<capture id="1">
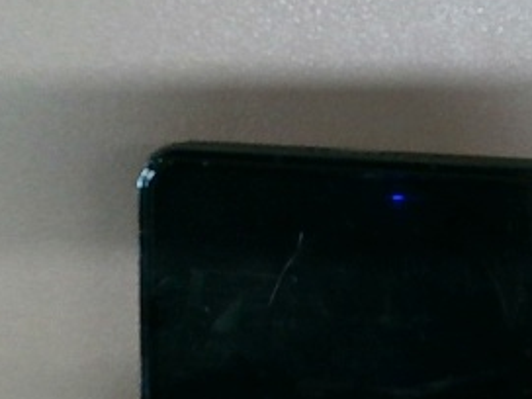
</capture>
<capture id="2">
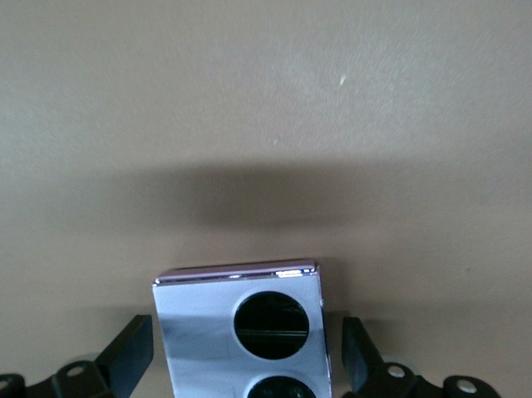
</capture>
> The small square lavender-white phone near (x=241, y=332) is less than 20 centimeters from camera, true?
Yep
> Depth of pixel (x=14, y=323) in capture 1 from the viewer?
Around 14.4 centimeters
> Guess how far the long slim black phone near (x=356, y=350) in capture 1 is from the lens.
Around 12.1 centimeters
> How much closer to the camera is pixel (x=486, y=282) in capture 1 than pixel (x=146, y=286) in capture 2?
3.8 centimeters
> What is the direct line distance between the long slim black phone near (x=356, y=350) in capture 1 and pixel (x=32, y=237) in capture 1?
Around 6.1 centimeters
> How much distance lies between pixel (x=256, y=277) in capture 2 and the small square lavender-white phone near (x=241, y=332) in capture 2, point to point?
Around 2.5 centimeters
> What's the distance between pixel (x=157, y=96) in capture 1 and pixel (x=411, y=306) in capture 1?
Around 5.5 centimeters
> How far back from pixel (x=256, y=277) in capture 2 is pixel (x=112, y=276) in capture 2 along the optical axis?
Around 2.2 centimeters
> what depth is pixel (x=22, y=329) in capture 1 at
Around 14.4 centimeters
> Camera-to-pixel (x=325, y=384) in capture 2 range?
Around 13.4 centimeters
